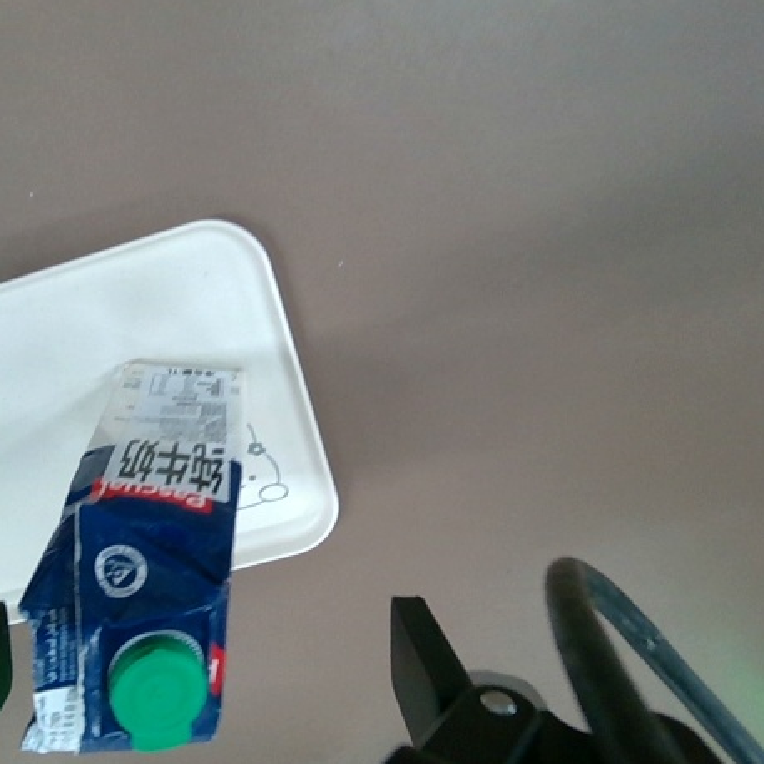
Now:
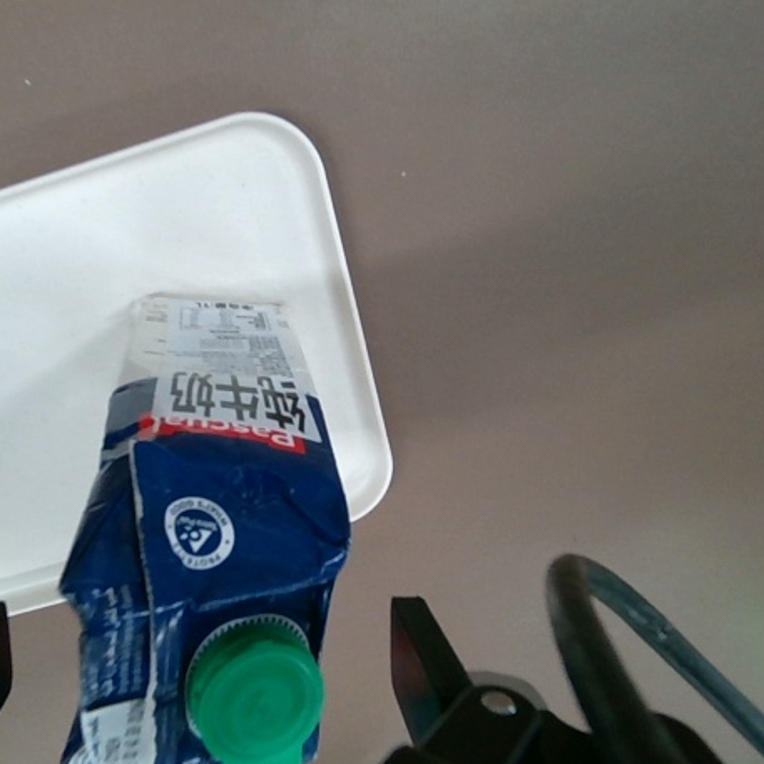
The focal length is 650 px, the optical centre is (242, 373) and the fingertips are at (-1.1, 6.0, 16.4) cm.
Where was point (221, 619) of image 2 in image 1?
[134, 633]
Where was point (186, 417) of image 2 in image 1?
[126, 482]
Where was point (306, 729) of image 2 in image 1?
[191, 713]
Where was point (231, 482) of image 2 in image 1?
[149, 534]
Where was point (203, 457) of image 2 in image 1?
[131, 515]
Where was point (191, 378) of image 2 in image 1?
[141, 446]
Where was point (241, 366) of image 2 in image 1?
[187, 433]
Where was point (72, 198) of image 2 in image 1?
[67, 285]
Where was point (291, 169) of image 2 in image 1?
[245, 262]
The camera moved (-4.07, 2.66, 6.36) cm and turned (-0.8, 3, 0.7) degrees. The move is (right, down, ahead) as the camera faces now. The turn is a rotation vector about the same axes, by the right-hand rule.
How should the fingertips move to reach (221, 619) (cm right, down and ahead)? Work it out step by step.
Match in image 1: (134, 633)
Lens distortion: small
Without the rotation = (134, 633) rotated by (0.8, -3, -0.7) degrees = (103, 627)
Disparity in x = 103 − 221 = -118 px
Pixels from centre = 103 − 242 = -139 px
Depth = (focal length × move right − pixels from centre × move ahead) ÷ disparity = (650 × (-4.07) − (-139) × 6.36) ÷ (-118) = (-2645.5 − (-884.04)) ÷ (-118) = -1761.46 ÷ (-118) = 14.9 cm
Right of the camera = (x − centre x) × depth ÷ focal length = (221 − 242) × 14.9 ÷ 650 = -0.5 cm
Down from the camera = (y − centre y) × depth ÷ focal length = (619 − 373) × 14.9 ÷ 650 = 5.6 cm
From the fingertips = (right, down, depth) − fingertips = (-0.5, 5.6, 14.9) − (-1.1, 6.0, 16.4) = (0.6, -0.4, -1.5) cm
Would the fingertips close on that exact spot? yes
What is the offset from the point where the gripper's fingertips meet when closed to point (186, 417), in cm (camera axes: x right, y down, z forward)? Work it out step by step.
Match in image 1: (126, 482)
Lens distortion: small
Without the rotation = (126, 482) rotated by (0.8, -3, -0.7) degrees = (92, 475)
Disparity in x = 92 − 186 = -94 px
Pixels from centre = 92 − 242 = -150 px
Depth = (focal length × move right − pixels from centre × move ahead) ÷ disparity = (650 × (-4.07) − (-150) × 6.36) ÷ (-94) = (-2645.5 − (-954)) ÷ (-94) = -1691.5 ÷ (-94) = 18.0 cm
Right of the camera = (x − centre x) × depth ÷ focal length = (186 − 242) × 18.0 ÷ 650 = -1.6 cm
Down from the camera = (y − centre y) × depth ÷ focal length = (417 − 373) × 18.0 ÷ 650 = 1.2 cm
From the fingertips = (right, down, depth) − fingertips = (-1.6, 1.2, 18.0) − (-1.1, 6.0, 16.4) = (-0.5, -4.8, 1.6) cm
Would the fingertips close on that exact spot? no
